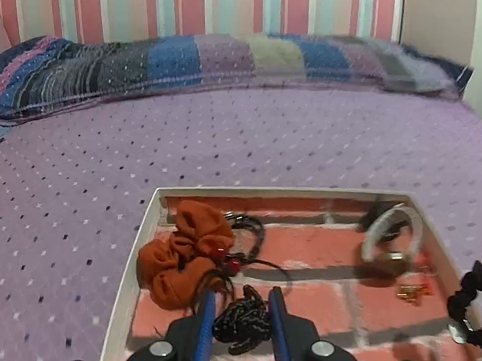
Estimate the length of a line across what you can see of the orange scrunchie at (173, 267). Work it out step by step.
Actual size ≈ 10.3 cm
Edges: (151, 295), (214, 208)
Size in pixels = √((214 - 151)² + (295 - 208)²) = 107 px
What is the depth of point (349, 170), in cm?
42.7
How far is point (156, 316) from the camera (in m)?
0.239
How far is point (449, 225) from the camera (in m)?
0.331
